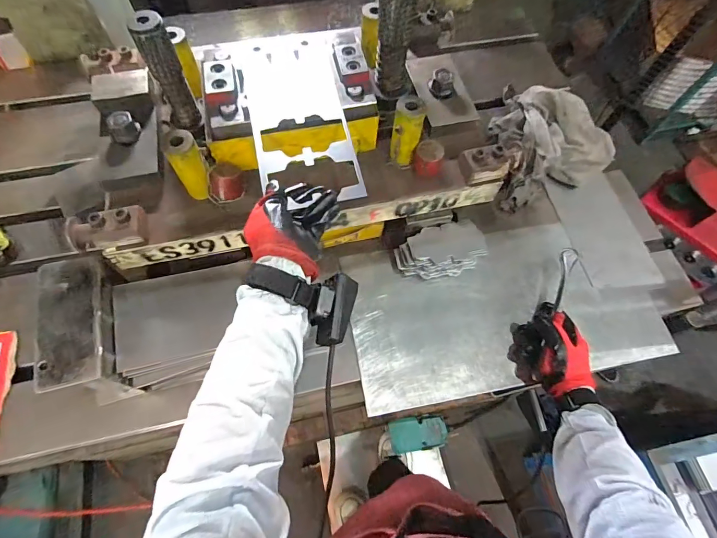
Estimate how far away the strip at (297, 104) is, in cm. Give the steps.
Opposite edges: (306, 46), (340, 201)
Real size ≈ 20.8 cm
Size in the image = √((340 − 306)² + (201 − 46)²) = 159 px
Focal length ≈ 390 px
Depth = focal length × real size / size in the image = 390 × 20.8 / 159 = 51.0 cm
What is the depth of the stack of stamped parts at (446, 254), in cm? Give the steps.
Opposite edges: (394, 262), (486, 243)
Real size ≈ 15.3 cm
Size in the image = √((486 − 394)² + (262 − 243)²) = 94 px
Depth = focal length × real size / size in the image = 390 × 15.3 / 94 = 63.5 cm
